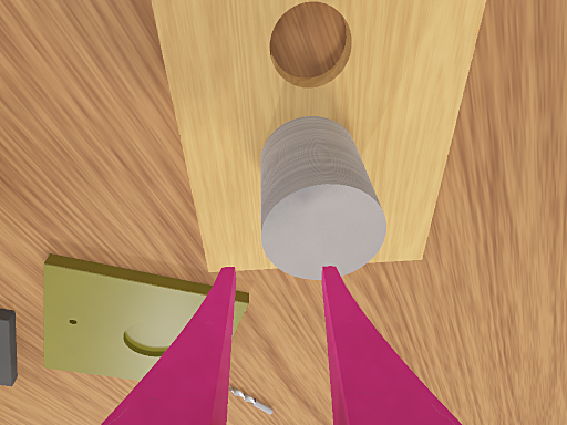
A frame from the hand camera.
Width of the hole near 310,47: 38 mm
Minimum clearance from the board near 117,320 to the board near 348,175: 27 mm
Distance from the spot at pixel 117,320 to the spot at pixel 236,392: 148 mm
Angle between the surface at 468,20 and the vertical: 90°
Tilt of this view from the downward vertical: 37°
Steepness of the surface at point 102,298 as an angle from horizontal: 0°
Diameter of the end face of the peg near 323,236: 54 mm
